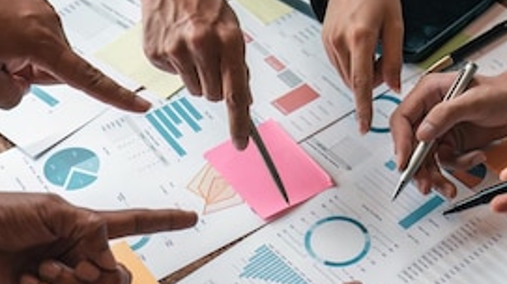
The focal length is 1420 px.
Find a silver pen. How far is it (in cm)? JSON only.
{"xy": [429, 146], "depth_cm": 103.7}
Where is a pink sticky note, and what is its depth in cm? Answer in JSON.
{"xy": [260, 178], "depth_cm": 104.7}
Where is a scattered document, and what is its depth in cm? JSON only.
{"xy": [40, 101], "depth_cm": 110.2}
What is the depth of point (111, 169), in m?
1.053
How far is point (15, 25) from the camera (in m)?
1.053
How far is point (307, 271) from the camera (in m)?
0.987
